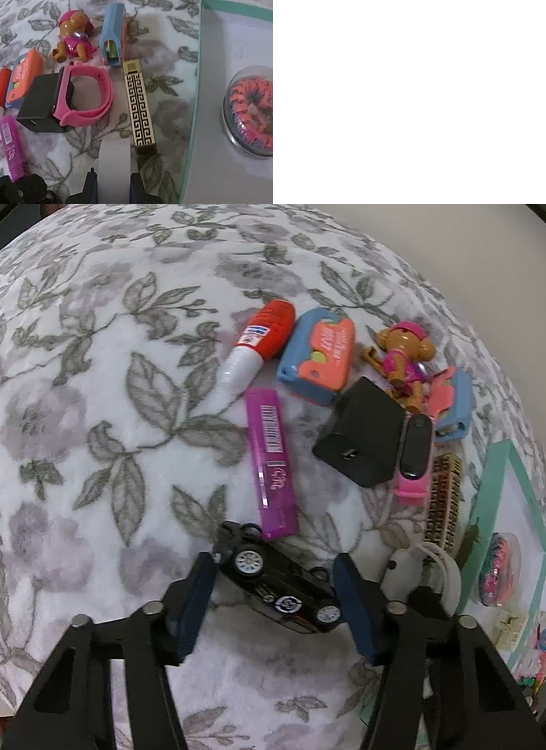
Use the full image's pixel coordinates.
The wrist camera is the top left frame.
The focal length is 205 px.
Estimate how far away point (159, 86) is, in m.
0.177
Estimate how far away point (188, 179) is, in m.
0.138
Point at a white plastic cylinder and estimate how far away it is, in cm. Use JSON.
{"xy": [113, 173], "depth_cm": 10.5}
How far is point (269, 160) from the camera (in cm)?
12.2
